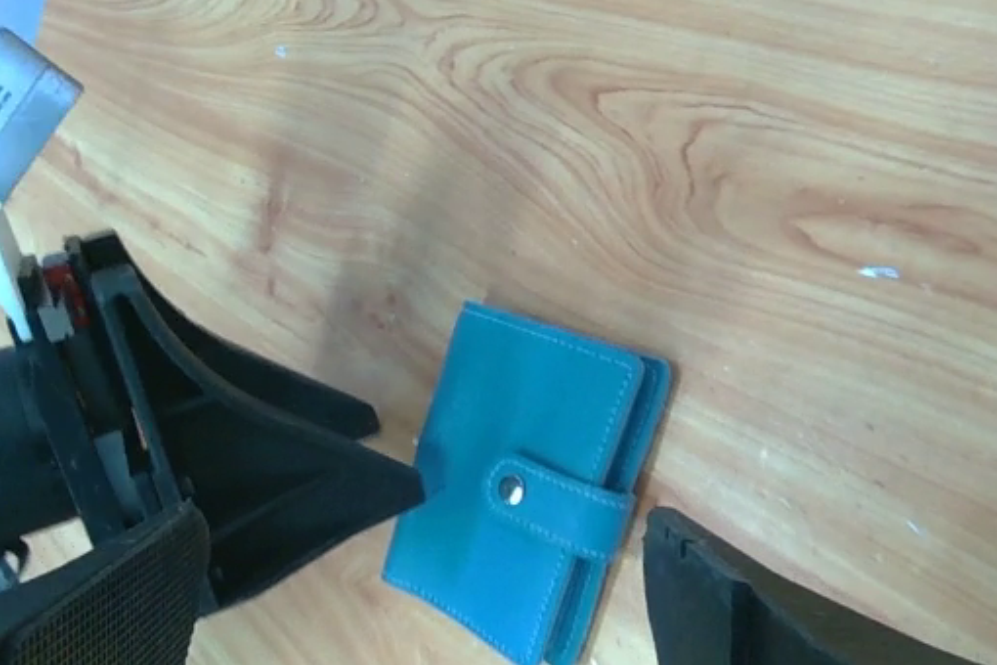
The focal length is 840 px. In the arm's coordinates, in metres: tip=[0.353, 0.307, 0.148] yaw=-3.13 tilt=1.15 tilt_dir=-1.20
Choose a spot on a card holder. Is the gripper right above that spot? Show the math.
Card holder: at (548, 403)
Going straight down, the gripper lands at: (707, 537)
Offset right in the image ~ -0.043 m
Offset up in the image ~ 0.041 m
Image right, in the arm's axes = (cos(yaw), sin(yaw)) = (cos(-3.13), sin(-3.13)) = (-1.000, -0.012)
Image up, in the arm's axes = (-sin(yaw), cos(yaw)) = (0.012, -1.000)
Move = offset right * image right + offset up * image up = -0.043 * (-1.000, -0.012) + 0.041 * (0.012, -1.000) = (0.043, -0.040) m
Target = tip + move = (0.353, 0.307) + (0.043, -0.040) = (0.396, 0.267) m
Distance to move = sqrt(0.043**2 + (-0.040)**2) = 0.059 m
Lined up (within 0.02 m)? 0.059 >= 0.02, so no
